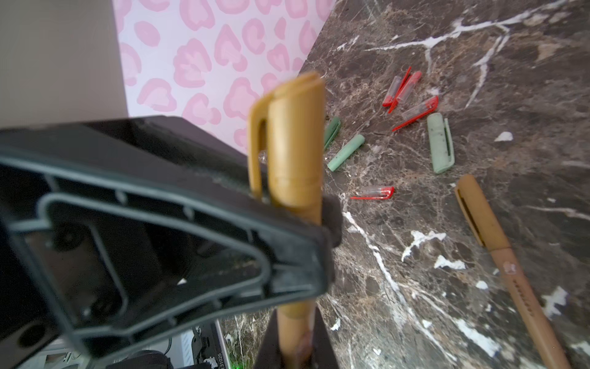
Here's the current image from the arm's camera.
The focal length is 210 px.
dist the spot at (x=490, y=143) to the spot at (x=328, y=73)? Report lengths in inches. Use a full sentence.
The Euclidean distance from the spot at (x=490, y=143) to the spot at (x=328, y=73) measures 11 inches.
How far would I have to move to get from the spot at (x=277, y=55) to the spot at (x=472, y=354) in a straight line? Report lengths in inches. Use a full sentence.
The straight-line distance between the spot at (x=277, y=55) and the spot at (x=472, y=354) is 22 inches.
How far is the spot at (x=472, y=354) from where the picture was taken? Report lengths in inches. Use a full sentence.
Seen from the camera, the spot at (x=472, y=354) lies at a depth of 6 inches.
In terms of depth, which comes first from the camera: the spot at (x=500, y=311) or the spot at (x=490, y=143)? Use a full sentence.
Of the spot at (x=500, y=311) and the spot at (x=490, y=143), the camera is closer to the spot at (x=500, y=311).
